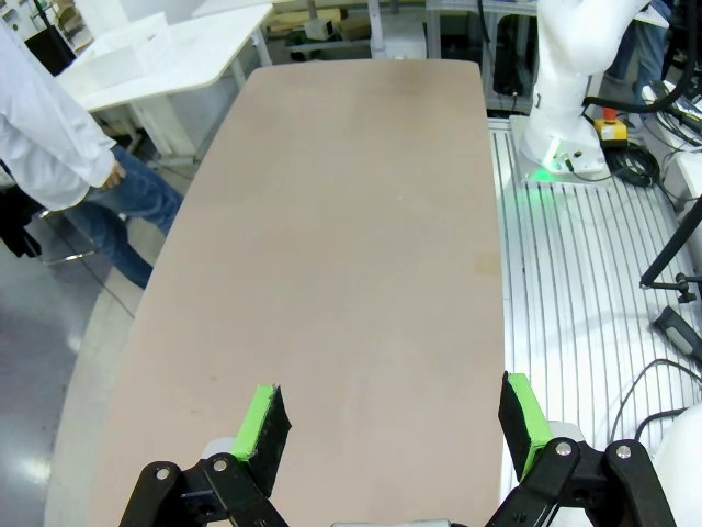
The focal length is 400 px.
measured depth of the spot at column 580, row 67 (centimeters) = 57.1
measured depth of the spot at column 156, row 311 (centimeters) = 62.9
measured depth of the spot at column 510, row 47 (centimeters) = 207.7
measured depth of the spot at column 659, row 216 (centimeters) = 74.8
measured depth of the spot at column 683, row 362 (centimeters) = 56.6
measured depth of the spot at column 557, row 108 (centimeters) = 73.1
